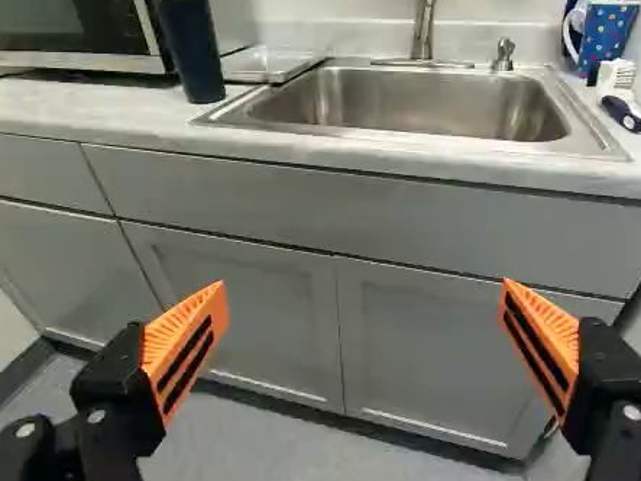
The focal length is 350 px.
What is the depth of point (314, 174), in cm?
50.5
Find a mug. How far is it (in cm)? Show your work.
Position in the image: (609, 21)
Opposite edges: (585, 10), (621, 53)
Span in the image = sqrt((621 - 585)^2 + (53 - 10)^2) = 56 px
Actual span: about 11.4 cm
Distance = focal length * actual span / span in the image = 350 * 11.4 / 56 = 71.2 cm
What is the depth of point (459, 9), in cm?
87.0
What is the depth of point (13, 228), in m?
0.80
